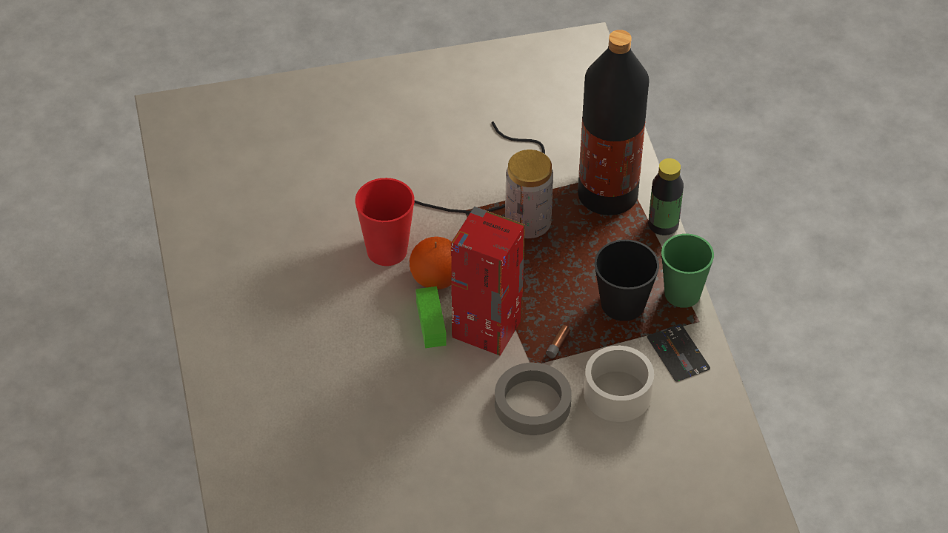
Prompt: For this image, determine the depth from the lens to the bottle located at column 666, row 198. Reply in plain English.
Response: The scene depth at the bottle located at column 666, row 198 is 290 centimetres.

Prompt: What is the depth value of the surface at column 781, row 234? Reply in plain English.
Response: The surface at column 781, row 234 appears at a camera distance of 391 centimetres.

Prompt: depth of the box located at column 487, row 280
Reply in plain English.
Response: From where the picture was taken, the box located at column 487, row 280 is about 271 centimetres away.

